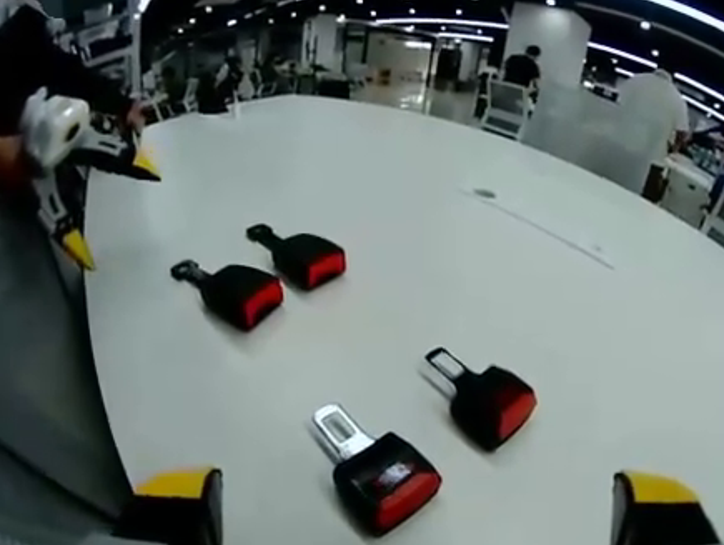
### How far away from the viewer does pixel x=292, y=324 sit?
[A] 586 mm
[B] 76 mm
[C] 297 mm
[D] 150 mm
[C]

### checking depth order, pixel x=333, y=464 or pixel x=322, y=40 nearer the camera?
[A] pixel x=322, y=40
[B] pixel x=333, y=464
[B]

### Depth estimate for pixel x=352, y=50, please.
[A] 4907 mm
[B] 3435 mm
[A]

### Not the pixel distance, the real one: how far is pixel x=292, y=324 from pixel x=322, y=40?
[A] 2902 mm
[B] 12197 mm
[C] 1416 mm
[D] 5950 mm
[D]

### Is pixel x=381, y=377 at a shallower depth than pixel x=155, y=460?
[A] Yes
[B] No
[B]

